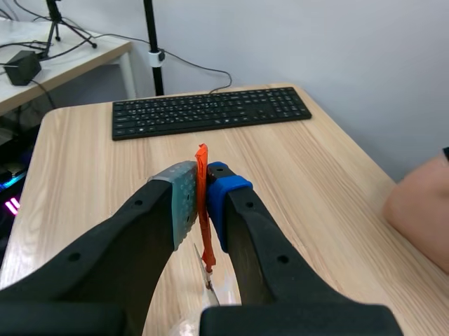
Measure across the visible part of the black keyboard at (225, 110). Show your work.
Actual size ≈ 41.2 cm
Edge pixels: (112, 121), (303, 104)
Apparent size = sqrt((303 - 112)^2 + (121 - 104)^2) = 192 px
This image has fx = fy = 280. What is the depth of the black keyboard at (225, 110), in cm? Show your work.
Distance from the camera = focal length * actual size / apparent size = 280 * 41.2 / 192 = 60.1 cm
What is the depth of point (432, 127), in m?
0.64
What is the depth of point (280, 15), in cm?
62.8
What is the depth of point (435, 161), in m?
0.37
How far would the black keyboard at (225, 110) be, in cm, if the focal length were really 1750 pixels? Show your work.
Distance from the camera = focal length * actual size / apparent size = 1750 * 41.2 / 192 = 375.5 cm
